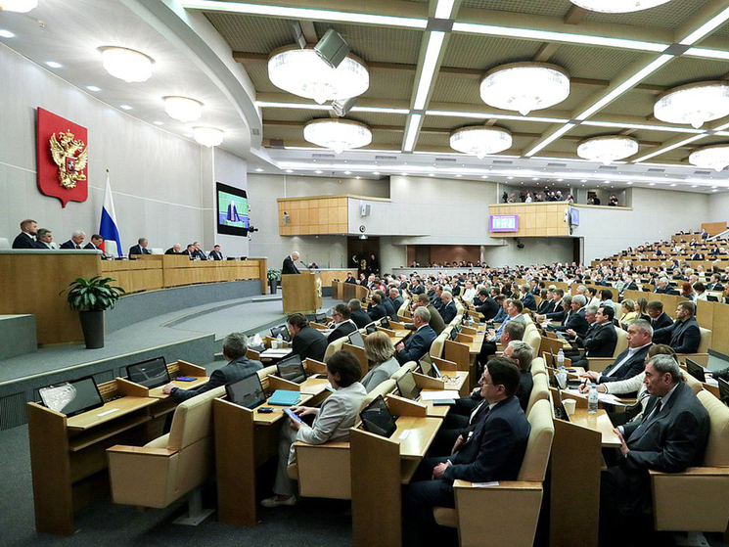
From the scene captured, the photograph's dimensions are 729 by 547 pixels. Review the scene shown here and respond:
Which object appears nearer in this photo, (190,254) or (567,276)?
(190,254)

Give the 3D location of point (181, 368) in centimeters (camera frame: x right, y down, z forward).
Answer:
(-173, 90, 414)

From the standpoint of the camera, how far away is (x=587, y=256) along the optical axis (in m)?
23.3

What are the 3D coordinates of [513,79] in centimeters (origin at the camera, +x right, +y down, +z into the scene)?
(279, -363, 823)

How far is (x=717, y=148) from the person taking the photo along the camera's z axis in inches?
546

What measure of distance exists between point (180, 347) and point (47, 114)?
560cm

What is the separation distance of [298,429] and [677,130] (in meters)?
14.3

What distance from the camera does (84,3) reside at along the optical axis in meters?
5.78

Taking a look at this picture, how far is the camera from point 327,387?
3750mm

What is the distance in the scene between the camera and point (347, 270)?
19251mm

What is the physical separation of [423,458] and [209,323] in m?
6.68

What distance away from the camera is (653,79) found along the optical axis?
30.2 feet

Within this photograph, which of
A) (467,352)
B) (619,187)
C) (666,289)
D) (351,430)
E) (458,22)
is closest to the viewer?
(351,430)

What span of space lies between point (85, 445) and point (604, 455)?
3.30m

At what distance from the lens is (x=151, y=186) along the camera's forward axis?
12077 mm

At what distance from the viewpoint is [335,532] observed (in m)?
2.78

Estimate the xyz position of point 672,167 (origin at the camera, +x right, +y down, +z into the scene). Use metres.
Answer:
(13.56, -4.65, 19.30)

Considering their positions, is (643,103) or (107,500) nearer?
(107,500)

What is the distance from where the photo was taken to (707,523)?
2365mm

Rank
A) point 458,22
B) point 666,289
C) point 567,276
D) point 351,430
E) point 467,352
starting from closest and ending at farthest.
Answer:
point 351,430
point 467,352
point 458,22
point 666,289
point 567,276

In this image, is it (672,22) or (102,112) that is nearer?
(672,22)

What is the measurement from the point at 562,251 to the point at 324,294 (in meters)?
14.6

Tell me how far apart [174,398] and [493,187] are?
21992mm
